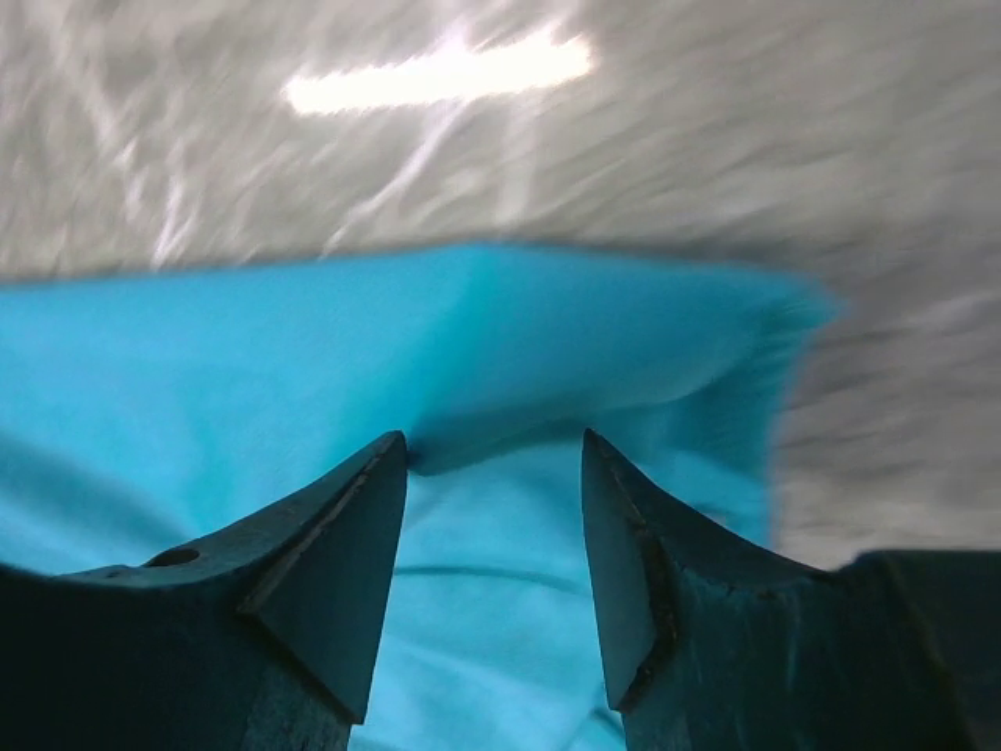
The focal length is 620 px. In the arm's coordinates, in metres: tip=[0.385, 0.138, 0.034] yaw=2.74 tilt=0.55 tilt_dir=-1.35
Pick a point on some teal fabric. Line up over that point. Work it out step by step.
Teal fabric: pixel (172, 402)
Where the gripper would land: (514, 417)
Error right in the picture ≈ -0.122 m
Error up in the picture ≈ -0.016 m (as if seen from straight overhead; perspective puts the point's pixel above the landing spot)
Picture right, in the arm's axes = (cos(yaw), sin(yaw)) = (cos(2.74), sin(2.74)) = (-0.920, 0.391)
Picture up, in the arm's axes = (-sin(yaw), cos(yaw)) = (-0.391, -0.920)
Move = error right · picture right + error up · picture up = -0.122 · (-0.920, 0.391) + (-0.016) · (-0.391, -0.920) = (0.118, -0.033) m
Target = tip + move = (0.385, 0.138) + (0.118, -0.033) = (0.503, 0.105) m
Distance to move = √(0.118² + (-0.033)²) = 0.123 m
Lined up before moving (within 0.02 m)? 0.123 ≥ 0.02, so no
